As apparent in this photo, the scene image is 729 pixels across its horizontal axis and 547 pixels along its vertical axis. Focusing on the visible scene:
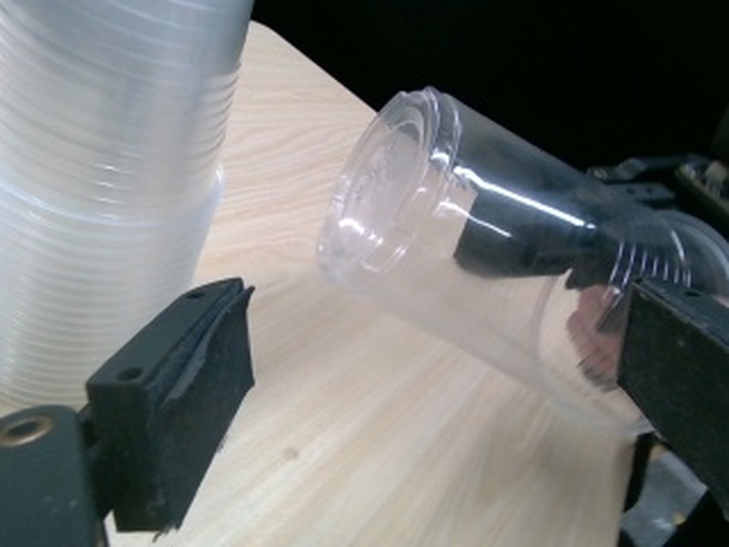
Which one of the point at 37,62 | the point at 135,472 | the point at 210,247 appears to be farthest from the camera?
the point at 210,247

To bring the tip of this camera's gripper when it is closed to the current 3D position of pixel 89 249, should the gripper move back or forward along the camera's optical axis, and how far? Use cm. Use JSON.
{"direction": "forward", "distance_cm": 3.0}

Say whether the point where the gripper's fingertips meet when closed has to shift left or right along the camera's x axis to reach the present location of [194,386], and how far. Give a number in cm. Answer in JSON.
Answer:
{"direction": "left", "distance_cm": 4.1}

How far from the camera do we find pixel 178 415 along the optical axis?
0.236 ft

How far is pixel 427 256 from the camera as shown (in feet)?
0.38

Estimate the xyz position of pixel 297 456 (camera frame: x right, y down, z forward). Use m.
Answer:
(-0.029, 0.079, 0.215)

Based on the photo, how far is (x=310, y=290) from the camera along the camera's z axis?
0.30 m

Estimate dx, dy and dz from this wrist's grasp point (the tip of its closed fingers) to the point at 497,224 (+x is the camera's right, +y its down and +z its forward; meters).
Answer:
(0.017, -0.019, 0.003)

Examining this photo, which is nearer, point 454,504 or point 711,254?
point 711,254

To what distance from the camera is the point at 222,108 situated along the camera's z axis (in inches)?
5.74

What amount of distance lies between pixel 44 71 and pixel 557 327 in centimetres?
13.7

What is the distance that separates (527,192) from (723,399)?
6.4 cm

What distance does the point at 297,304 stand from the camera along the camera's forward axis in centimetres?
28.4

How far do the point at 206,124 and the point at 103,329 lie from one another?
0.08m

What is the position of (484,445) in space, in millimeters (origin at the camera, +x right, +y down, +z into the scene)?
(66, 95, 270)

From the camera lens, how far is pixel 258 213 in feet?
1.09

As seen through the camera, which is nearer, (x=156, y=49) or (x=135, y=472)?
(x=135, y=472)

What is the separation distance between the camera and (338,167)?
17.14 inches

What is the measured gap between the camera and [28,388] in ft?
0.57

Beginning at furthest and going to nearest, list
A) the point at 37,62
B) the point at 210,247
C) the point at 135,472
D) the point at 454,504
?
the point at 210,247, the point at 454,504, the point at 37,62, the point at 135,472

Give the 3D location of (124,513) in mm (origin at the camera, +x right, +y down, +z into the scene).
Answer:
(-33, 33, 70)

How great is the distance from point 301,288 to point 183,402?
0.736ft

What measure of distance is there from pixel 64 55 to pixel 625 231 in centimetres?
14.2

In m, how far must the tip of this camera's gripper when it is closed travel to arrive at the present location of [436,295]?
0.008

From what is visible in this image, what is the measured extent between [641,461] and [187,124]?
348 millimetres

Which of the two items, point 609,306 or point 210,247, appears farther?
point 210,247

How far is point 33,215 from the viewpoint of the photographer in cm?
13.6
